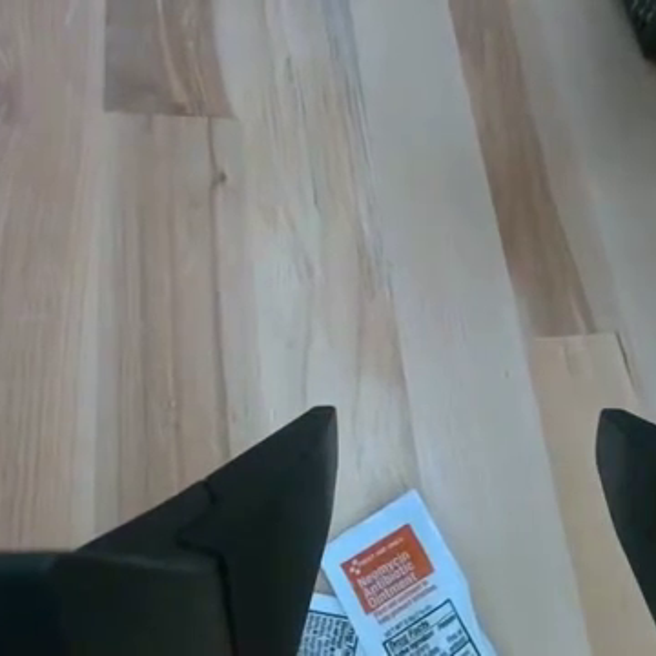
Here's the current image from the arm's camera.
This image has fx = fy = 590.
Sideways direction for the white packet located at (332, 622) to reach alignment with the gripper, in image terms: right.
In the image, the sideways direction toward the orange-label packet located at (389, 563) for the gripper is left.
